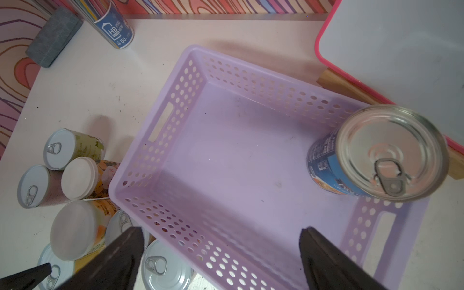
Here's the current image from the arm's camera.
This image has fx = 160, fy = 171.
Operator: Tell me how far the end effector's fingertips are from the blue-labelled can at [387, 152]. Give it in m. Leave out the unit.
Robot: 0.170
Operator: Tell me how far the end effector's fingertips are from the lavender basket at [226, 163]. Give it in m. Leave out the unit.
Robot: 0.202
